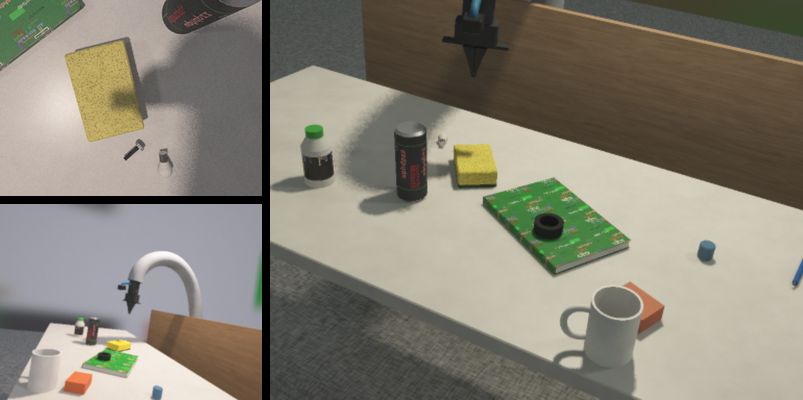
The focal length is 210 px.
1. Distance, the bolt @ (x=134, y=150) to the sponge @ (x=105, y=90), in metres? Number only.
0.095
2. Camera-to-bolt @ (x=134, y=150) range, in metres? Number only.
0.290
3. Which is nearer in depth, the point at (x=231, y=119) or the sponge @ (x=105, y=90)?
sponge @ (x=105, y=90)
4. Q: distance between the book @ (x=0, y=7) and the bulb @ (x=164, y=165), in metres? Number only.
0.283
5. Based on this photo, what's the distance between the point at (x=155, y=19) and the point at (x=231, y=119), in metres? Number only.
0.171
